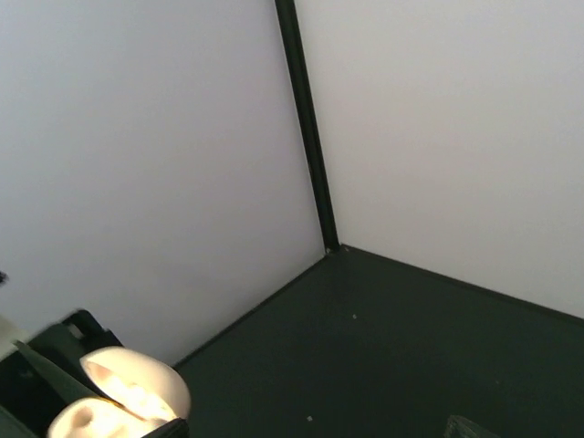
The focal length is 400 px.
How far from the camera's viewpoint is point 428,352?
638 millimetres

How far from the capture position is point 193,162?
75.8 cm

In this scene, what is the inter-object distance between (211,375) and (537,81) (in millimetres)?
698

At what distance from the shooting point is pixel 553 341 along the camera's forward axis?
60.3 cm

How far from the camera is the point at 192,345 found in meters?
0.84

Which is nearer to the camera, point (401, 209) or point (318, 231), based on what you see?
point (401, 209)

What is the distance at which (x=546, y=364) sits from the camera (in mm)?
568

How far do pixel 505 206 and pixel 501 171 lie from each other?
0.213ft

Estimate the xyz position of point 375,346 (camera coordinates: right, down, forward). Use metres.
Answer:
(0.145, 0.220, 0.677)

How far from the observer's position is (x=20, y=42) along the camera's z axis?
54.7cm

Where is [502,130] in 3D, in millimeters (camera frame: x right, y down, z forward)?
(332, -140, 609)

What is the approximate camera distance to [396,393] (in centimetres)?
58.3

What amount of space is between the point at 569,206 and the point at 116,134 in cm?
72.6

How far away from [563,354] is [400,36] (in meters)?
0.57

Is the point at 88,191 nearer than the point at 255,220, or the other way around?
the point at 88,191

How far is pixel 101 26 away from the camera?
0.61 metres

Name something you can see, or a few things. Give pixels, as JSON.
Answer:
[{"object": "lit case", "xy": [121, 397]}]

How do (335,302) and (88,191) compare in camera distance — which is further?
(335,302)
